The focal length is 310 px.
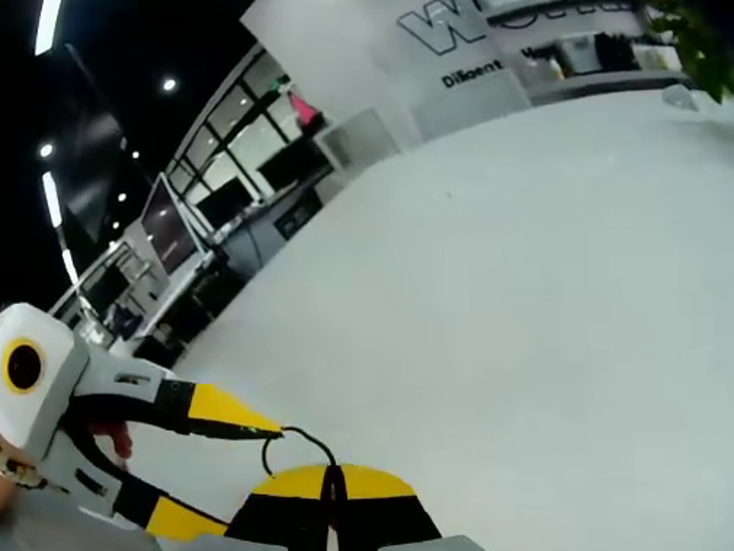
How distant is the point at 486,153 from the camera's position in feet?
1.88

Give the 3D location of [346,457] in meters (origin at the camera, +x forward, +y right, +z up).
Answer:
(0.183, -0.012, -0.123)

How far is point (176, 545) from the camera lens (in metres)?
0.15

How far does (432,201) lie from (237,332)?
392 mm

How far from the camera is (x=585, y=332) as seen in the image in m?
0.17

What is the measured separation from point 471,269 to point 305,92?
8.214 feet

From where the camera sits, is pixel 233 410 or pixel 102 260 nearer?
pixel 233 410

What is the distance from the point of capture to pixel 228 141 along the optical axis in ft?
11.59

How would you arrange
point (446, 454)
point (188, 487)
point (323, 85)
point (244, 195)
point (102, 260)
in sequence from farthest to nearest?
point (102, 260) → point (244, 195) → point (323, 85) → point (188, 487) → point (446, 454)

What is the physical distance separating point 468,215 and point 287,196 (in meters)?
1.94

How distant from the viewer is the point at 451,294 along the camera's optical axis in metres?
0.28

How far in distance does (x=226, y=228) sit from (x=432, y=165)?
2336 mm

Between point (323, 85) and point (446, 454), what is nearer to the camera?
point (446, 454)

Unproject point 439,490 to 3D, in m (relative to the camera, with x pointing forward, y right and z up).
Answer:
(0.135, 0.044, -0.115)

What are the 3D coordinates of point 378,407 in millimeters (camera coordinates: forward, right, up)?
(209, 10, -96)

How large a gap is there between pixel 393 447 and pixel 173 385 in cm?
13.8

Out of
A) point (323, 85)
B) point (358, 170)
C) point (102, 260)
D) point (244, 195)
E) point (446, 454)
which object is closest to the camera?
point (446, 454)

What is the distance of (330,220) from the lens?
2.470 feet

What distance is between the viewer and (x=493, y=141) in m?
0.62

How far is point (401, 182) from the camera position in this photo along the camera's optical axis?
0.70 m

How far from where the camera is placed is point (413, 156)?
2.960 ft

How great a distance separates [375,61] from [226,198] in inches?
69.65

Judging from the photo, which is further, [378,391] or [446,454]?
[378,391]
